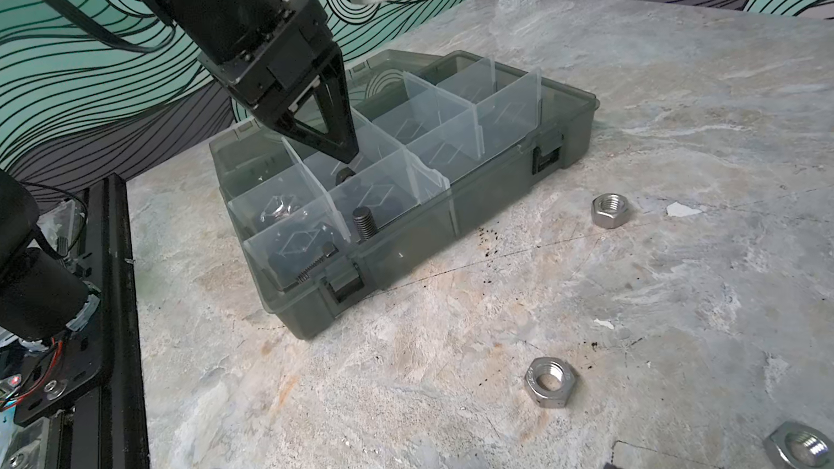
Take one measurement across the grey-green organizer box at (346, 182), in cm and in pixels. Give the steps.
Actual size ≈ 30.1 cm
Opposite edges: (244, 251), (516, 69)
Apparent size = √((516 − 244)² + (251 − 69)²) = 327 px
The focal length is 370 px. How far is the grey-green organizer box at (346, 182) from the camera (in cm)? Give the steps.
Distance from the camera = focal length × actual size ÷ apparent size = 370 × 30.1 ÷ 327 = 34.1 cm
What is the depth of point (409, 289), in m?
0.287
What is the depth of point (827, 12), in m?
0.390
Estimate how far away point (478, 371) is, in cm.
23.3
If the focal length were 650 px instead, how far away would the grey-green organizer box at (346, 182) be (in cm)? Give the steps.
Distance from the camera = focal length × actual size ÷ apparent size = 650 × 30.1 ÷ 327 = 59.8 cm
